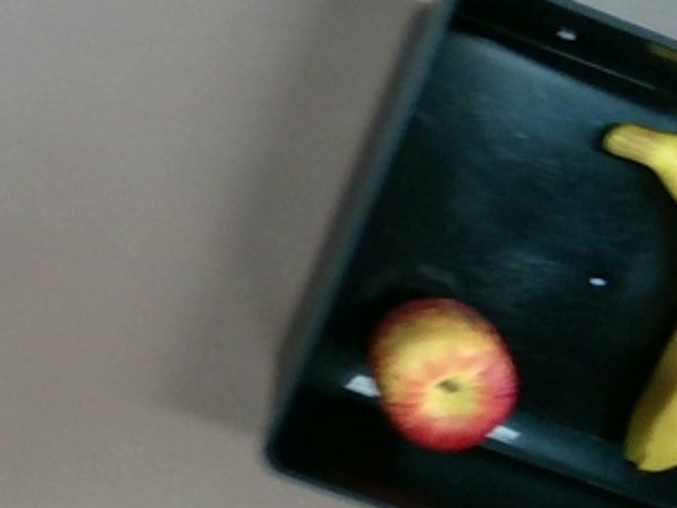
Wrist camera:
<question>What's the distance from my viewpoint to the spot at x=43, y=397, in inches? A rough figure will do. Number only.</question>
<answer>19</answer>
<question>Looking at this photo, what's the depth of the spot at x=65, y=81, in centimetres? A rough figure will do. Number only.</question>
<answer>45</answer>
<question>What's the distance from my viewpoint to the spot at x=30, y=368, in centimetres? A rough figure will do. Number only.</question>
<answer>49</answer>
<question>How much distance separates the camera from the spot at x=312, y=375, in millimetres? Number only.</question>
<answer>504</answer>
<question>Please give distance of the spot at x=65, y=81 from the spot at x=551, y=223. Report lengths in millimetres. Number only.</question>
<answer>275</answer>
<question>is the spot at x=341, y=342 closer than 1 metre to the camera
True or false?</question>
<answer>True</answer>
